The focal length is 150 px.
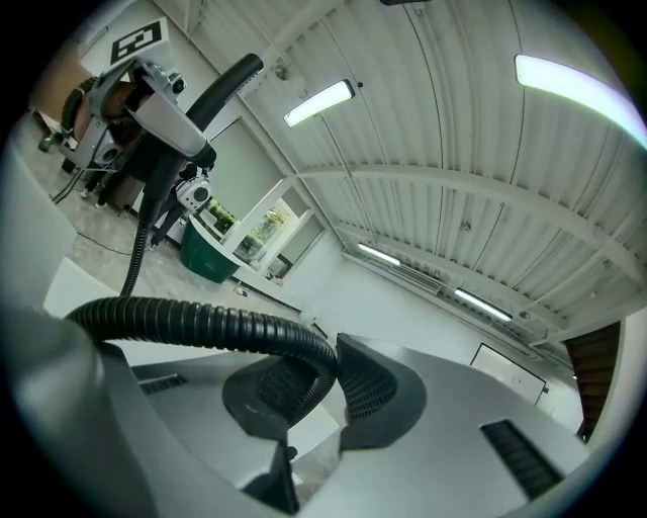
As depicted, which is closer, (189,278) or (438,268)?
(189,278)

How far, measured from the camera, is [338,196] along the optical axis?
319.9cm

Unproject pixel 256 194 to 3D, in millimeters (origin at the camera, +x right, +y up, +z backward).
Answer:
(-1536, 1429, -2958)

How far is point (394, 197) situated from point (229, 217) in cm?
318.3

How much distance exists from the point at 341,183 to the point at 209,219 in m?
2.739

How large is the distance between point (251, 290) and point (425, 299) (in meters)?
4.382

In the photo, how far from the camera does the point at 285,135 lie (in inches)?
93.20

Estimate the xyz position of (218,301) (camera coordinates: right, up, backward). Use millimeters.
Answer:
(-1684, -631, -2032)

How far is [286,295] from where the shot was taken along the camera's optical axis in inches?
171.45

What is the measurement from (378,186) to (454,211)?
1161mm

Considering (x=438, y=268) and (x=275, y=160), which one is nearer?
(x=438, y=268)

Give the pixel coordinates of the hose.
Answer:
[202,326]

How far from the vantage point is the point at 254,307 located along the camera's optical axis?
112.76 inches

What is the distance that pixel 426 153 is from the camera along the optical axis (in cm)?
126.5

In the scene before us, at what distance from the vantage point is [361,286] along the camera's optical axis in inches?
178.58

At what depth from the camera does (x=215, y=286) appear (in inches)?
91.09

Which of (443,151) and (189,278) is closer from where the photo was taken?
(443,151)

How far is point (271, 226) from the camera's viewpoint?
11.705 feet
